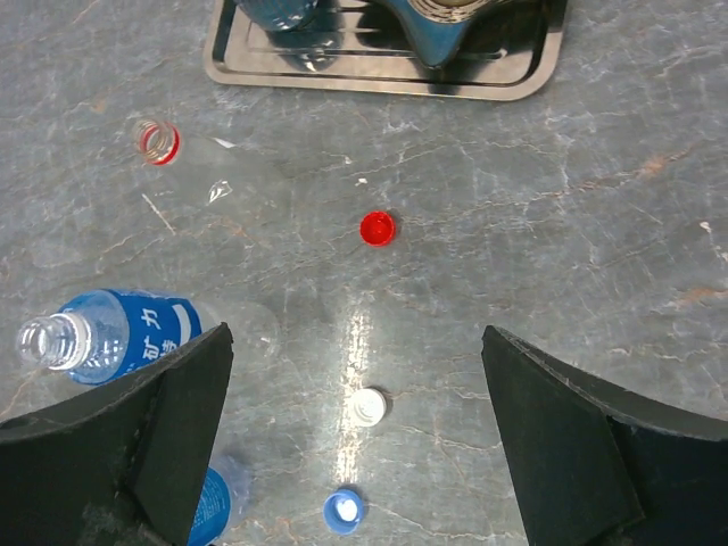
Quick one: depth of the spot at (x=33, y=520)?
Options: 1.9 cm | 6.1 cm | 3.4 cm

6.1 cm

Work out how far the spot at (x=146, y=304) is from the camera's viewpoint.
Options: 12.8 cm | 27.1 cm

27.1 cm

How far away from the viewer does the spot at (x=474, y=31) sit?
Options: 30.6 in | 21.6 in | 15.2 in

15.2 in

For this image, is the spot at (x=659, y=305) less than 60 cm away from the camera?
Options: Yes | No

Yes

